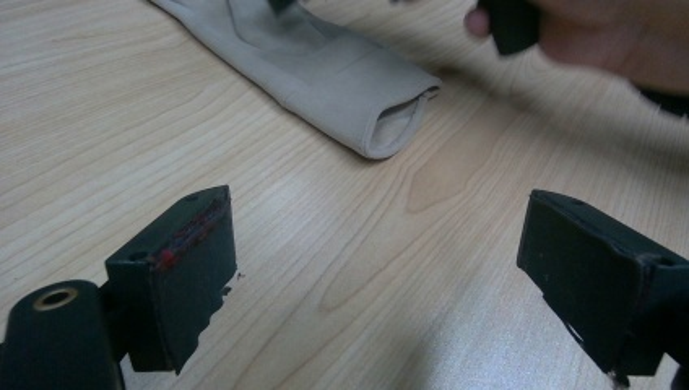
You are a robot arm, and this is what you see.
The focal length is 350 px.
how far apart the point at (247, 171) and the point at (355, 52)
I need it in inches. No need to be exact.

4 inches

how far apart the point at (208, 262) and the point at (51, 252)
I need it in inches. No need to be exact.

3 inches

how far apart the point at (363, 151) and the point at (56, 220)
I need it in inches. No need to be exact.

5 inches

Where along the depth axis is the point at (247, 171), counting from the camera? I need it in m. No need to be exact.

0.16 metres.

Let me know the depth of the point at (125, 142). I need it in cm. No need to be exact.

That's 16 centimetres.

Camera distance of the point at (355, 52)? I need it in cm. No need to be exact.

That's 22 centimetres.

